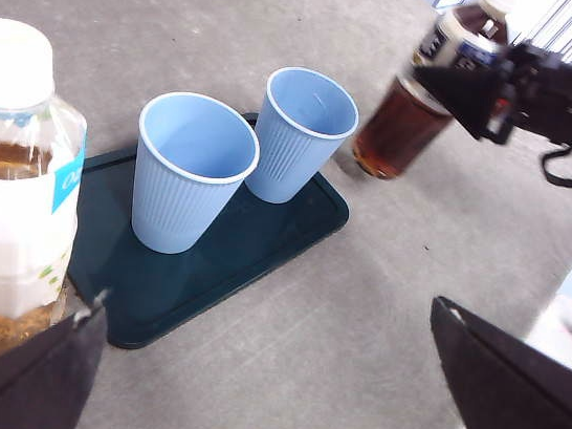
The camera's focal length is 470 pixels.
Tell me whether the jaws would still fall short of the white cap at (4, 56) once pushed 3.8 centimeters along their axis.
Yes
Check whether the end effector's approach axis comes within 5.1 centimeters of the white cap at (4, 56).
No
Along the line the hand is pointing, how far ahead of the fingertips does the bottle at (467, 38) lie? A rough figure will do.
Approx. 32 centimeters
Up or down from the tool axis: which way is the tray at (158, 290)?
Down
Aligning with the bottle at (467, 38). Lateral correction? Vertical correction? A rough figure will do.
16 centimeters right, then 6 centimeters up
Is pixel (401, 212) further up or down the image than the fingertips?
Up
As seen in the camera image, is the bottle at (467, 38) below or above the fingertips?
Above
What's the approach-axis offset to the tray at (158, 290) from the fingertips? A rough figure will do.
Approx. 21 centimeters
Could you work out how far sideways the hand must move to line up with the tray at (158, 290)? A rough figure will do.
9 centimeters left
